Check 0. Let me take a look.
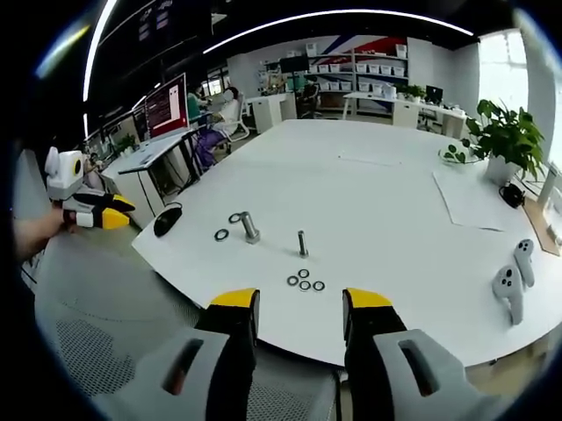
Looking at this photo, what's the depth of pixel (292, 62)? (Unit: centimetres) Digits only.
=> 322.6
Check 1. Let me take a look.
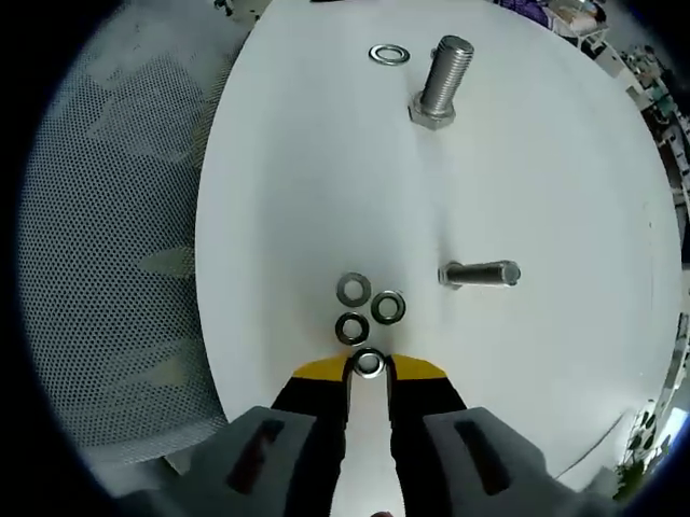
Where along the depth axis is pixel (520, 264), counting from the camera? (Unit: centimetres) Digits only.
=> 12.5
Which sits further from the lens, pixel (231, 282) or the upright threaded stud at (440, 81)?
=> pixel (231, 282)
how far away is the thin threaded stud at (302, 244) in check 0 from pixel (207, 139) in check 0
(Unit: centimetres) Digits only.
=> 225.2
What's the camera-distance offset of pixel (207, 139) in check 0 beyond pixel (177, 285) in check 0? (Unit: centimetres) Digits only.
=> 173.9
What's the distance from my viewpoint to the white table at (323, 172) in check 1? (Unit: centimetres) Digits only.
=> 13.3
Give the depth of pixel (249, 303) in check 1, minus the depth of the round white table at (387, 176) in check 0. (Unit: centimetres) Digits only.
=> -37.0
